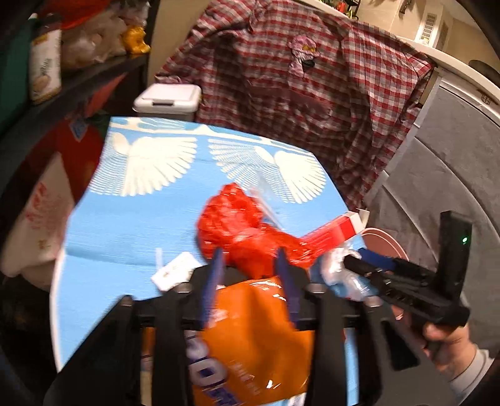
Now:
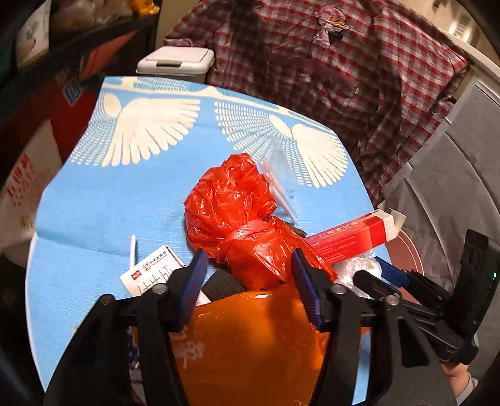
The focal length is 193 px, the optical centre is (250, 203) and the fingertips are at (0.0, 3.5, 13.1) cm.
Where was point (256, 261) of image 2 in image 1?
[253, 255]
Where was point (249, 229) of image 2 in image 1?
[246, 234]
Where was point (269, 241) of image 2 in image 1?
[261, 241]
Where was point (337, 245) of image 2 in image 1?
[317, 241]
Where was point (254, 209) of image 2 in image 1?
[247, 219]
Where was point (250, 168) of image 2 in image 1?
[241, 193]
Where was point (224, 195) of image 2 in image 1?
[224, 213]
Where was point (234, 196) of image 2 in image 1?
[231, 213]
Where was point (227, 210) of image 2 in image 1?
[227, 223]
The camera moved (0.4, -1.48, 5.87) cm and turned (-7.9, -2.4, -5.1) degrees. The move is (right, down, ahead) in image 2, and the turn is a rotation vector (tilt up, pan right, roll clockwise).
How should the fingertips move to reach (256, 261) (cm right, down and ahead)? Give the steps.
In image 1: (253, 255)
Lens distortion: small
With the camera's turn undone = (253, 255) rotated by (7.9, 2.4, 5.1) degrees = (258, 228)
Disparity in y = 228 - 261 = -33 px
Pixels from centre = 228 - 203 = 25 px
Depth = (focal length * move down - pixels from centre * move ahead) / disparity = (193 * (-1.48) - 25 * 5.87) / (-33) = (-285.64 - 146.75) / (-33) = -432.39 / (-33) = 13.1 cm
Right of the camera ≈ 0.5 cm
Down from the camera ≈ 4.1 cm
Offset = (right, down, depth) - fingertips = (0.5, 4.1, 13.1) - (0.0, 3.5, 13.1) = (0.5, 0.6, 0.0) cm
Is that point where the fingertips would close? yes
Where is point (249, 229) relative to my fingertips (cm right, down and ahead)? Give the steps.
In image 1: (246, 234)
Lens distortion: small
With the camera's turn undone = (246, 234) rotated by (7.9, 2.4, 5.1) degrees = (253, 207)
Disparity in y = 207 - 229 = -22 px
Pixels from centre = 207 - 203 = 4 px
Depth = (focal length * move down - pixels from centre * move ahead) / disparity = (193 * (-1.48) - 4 * 5.87) / (-22) = (-285.64 - 23.48) / (-22) = -309.12 / (-22) = 14.1 cm
Right of the camera = (x - centre x) * depth / focal length = (249 - 250) * 14.1 / 193 = -0.1 cm
Down from the camera = (y - centre y) * depth / focal length = (229 - 203) * 14.1 / 193 = 1.9 cm
Offset = (right, down, depth) - fingertips = (-0.1, 1.9, 14.1) - (0.0, 3.5, 13.1) = (-0.1, -1.6, 1.0) cm
Is that point where the fingertips would close? maybe
